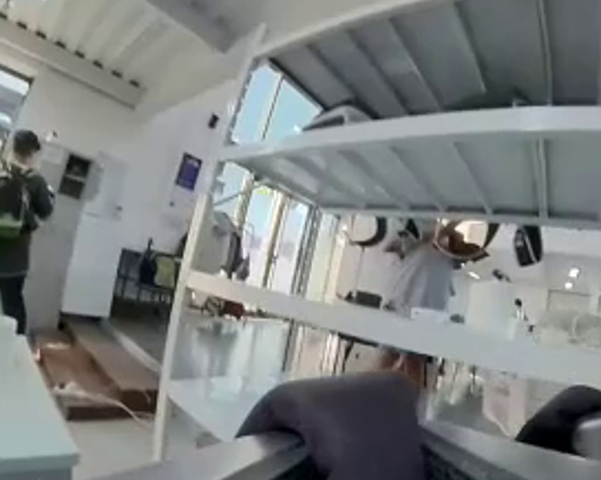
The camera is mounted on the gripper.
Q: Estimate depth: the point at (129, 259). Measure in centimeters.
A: 382cm
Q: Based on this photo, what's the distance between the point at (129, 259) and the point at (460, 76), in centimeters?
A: 386cm
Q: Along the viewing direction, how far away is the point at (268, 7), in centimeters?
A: 223cm
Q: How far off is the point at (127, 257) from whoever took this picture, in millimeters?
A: 3804mm
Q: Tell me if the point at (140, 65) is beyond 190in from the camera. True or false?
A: false
